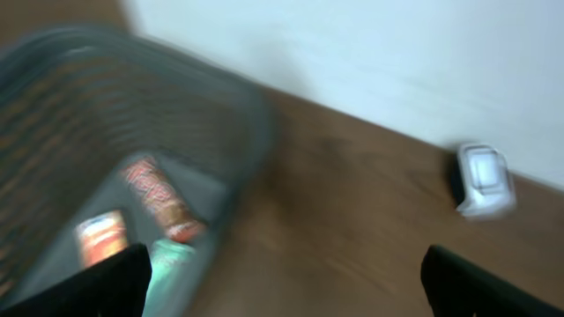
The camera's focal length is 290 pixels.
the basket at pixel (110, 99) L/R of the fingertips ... left
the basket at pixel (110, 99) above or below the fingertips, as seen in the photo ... above
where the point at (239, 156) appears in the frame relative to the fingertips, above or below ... above
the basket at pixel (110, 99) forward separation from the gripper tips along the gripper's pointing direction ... 31.1 cm
